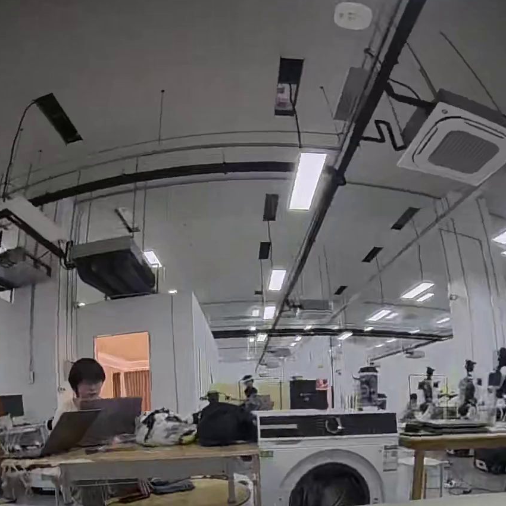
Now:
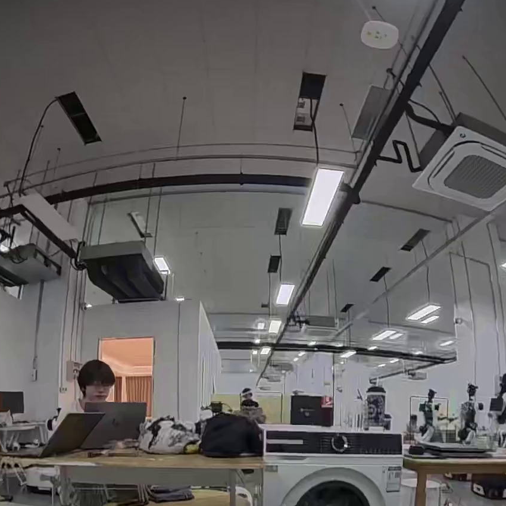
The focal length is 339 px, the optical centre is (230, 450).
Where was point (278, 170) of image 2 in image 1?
[261, 156]
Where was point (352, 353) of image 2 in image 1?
[349, 335]
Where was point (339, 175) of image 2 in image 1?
[323, 158]
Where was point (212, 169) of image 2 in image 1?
[195, 160]
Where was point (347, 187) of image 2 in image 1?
[332, 169]
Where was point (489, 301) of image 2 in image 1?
[482, 276]
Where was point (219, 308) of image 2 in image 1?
[213, 297]
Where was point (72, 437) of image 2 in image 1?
[69, 436]
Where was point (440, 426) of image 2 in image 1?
[440, 403]
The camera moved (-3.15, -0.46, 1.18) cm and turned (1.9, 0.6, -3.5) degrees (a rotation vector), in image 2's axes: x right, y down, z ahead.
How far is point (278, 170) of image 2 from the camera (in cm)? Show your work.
Match in image 1: (261, 156)
Lens distortion: too large to triangulate
Depth: about 381.9 cm
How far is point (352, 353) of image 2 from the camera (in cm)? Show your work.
Match in image 1: (349, 335)
Lens distortion: too large to triangulate
Depth: about 773.7 cm
